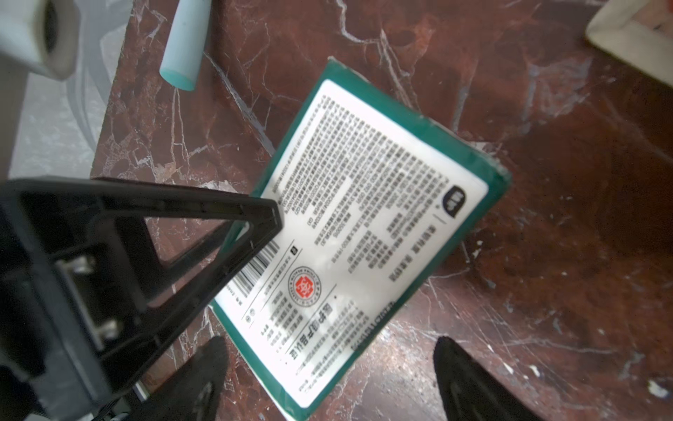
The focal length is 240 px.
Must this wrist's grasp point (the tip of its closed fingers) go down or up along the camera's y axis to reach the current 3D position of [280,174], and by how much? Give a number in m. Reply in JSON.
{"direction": "up", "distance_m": 0.067}

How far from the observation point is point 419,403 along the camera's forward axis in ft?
0.47

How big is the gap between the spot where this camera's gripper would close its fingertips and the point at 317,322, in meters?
0.01

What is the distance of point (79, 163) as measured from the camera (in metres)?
0.36

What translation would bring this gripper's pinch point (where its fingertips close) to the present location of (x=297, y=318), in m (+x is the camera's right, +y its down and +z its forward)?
(-0.015, -0.004, 0.015)

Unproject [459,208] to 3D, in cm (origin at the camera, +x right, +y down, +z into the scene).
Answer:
(4.6, -0.1, 8.3)

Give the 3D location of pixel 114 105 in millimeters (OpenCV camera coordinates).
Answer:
(-249, -116, 275)

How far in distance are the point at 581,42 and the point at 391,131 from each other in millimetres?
106

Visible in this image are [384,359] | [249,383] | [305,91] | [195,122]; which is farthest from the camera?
[195,122]

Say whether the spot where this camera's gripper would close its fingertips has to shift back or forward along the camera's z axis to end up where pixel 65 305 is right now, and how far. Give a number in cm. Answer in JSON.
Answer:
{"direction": "back", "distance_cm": 2.9}

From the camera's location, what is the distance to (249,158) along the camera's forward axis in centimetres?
19.4

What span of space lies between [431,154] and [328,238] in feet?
0.17

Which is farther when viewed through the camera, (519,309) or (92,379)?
(519,309)

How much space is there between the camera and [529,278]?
0.396 ft

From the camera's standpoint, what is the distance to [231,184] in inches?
7.95

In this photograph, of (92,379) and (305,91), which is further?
(305,91)

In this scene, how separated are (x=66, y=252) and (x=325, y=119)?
0.09 m

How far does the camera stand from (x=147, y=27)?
0.808ft

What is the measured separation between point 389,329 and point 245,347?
0.284ft

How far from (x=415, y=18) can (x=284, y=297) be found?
0.17 m

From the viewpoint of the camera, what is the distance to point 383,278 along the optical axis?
0.10 metres

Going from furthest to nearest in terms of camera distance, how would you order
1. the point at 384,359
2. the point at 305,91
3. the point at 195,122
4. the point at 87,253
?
1. the point at 195,122
2. the point at 305,91
3. the point at 384,359
4. the point at 87,253

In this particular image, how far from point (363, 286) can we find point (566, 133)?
0.12 m

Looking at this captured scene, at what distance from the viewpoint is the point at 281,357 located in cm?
11.4

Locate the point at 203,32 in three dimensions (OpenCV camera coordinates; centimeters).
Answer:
(-10.3, -13.8, 19.5)

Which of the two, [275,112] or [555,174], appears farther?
[275,112]

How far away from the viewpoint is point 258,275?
119 mm
